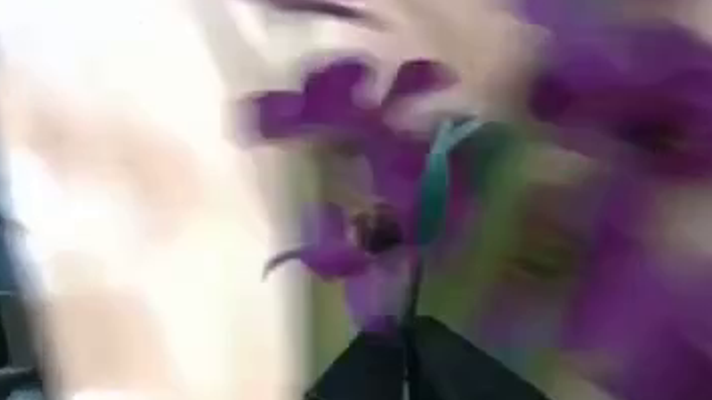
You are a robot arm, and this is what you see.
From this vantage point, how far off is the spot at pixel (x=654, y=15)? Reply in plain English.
It's 11.8 cm away.
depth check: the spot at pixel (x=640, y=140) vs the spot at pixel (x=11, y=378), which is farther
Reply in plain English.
The spot at pixel (x=11, y=378) is farther.
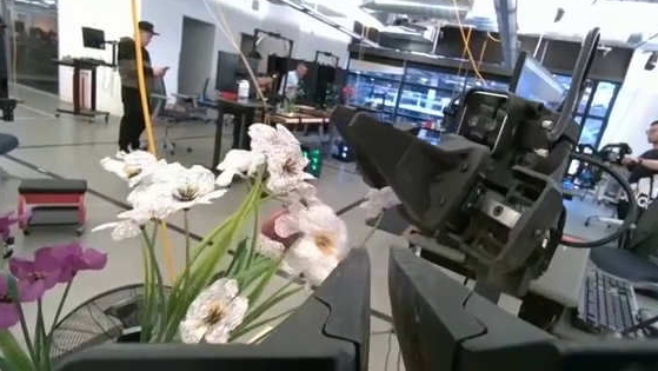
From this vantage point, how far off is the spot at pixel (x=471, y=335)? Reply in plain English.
It's 5.8 cm away.
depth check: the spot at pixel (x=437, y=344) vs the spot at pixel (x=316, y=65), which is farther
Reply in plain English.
The spot at pixel (x=316, y=65) is farther.
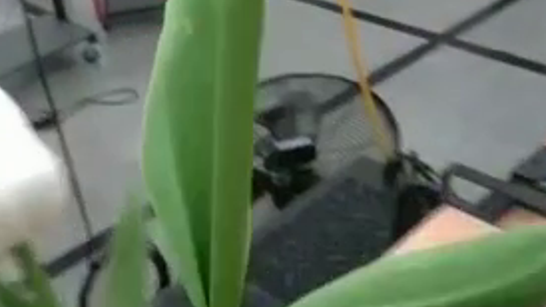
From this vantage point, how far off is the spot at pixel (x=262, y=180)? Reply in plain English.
It's 154.8 cm away.
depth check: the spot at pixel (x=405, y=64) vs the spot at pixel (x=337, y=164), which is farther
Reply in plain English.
The spot at pixel (x=405, y=64) is farther.
